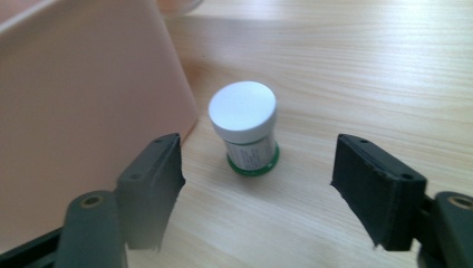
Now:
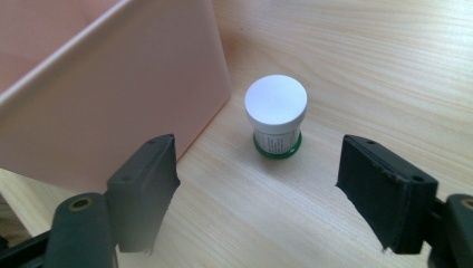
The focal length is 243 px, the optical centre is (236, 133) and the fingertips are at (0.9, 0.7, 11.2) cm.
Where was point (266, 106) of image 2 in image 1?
[232, 113]
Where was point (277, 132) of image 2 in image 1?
[249, 139]
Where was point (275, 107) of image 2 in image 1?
[242, 112]
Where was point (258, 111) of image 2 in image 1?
[224, 119]
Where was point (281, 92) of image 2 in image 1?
[247, 96]
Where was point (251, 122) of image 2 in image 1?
[219, 133]
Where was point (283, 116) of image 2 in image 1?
[253, 120]
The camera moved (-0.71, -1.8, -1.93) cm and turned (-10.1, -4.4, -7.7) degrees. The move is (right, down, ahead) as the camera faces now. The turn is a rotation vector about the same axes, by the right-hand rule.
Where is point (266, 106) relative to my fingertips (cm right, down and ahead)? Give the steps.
In image 1: (232, 113)
Lens distortion: small
Without the rotation = (232, 113) rotated by (10.1, 4.4, 7.7) degrees = (257, 70)
Disparity in y = 70 − 106 = -36 px
Pixels from centre = 70 − 133 = -63 px
Depth = (focal length × move down − pixels from centre × move ahead) / disparity = (243 × (-1.8) − (-63) × (-1.93)) / (-36) = (-437.4 − 121.59) / (-36) = -558.99 / (-36) = 15.5 cm
Right of the camera = (x − centre x) × depth / focal length = (266 − 236) × 15.5 / 243 = 1.9 cm
Down from the camera = (y − centre y) × depth / focal length = (106 − 133) × 15.5 / 243 = -1.7 cm
From the fingertips = (right, down, depth) − fingertips = (1.9, -1.7, 15.5) − (0.9, 0.7, 11.2) = (1.0, -2.4, 4.3) cm
Would closing now pinch that exact spot? no
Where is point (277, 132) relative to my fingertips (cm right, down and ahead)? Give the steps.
In image 1: (249, 139)
Lens distortion: small
Without the rotation = (249, 139) rotated by (10.1, 4.4, 7.7) degrees = (270, 99)
Disparity in y = 99 − 132 = -33 px
Pixels from centre = 99 − 133 = -34 px
Depth = (focal length × move down − pixels from centre × move ahead) / disparity = (243 × (-1.8) − (-34) × (-1.93)) / (-33) = (-437.4 − 65.62) / (-33) = -503.02 / (-33) = 15.2 cm
Right of the camera = (x − centre x) × depth / focal length = (277 − 236) × 15.2 / 243 = 2.6 cm
Down from the camera = (y − centre y) × depth / focal length = (132 − 133) × 15.2 / 243 = -0.1 cm
From the fingertips = (right, down, depth) − fingertips = (2.6, -0.1, 15.2) − (0.9, 0.7, 11.2) = (1.7, -0.8, 4.0) cm
Would closing now pinch that exact spot? no
